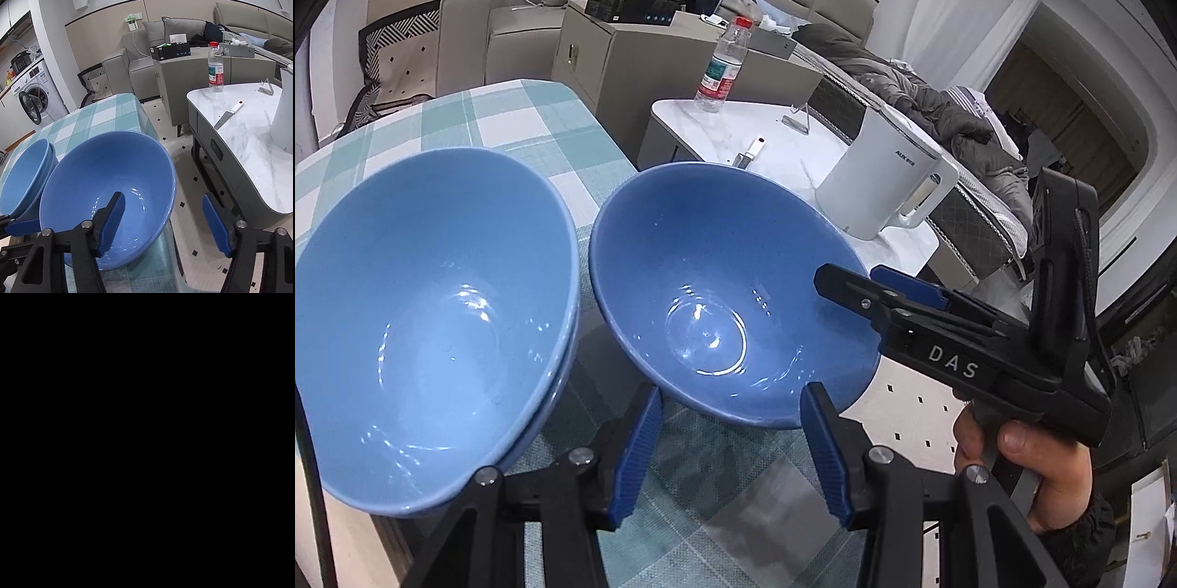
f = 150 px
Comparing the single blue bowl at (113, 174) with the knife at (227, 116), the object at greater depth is the knife.
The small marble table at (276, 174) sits 0.244m from the camera.
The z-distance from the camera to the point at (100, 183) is 0.208m.
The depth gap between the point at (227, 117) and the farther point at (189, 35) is 0.664m.
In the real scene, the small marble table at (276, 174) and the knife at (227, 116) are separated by 0.247m, point to point.
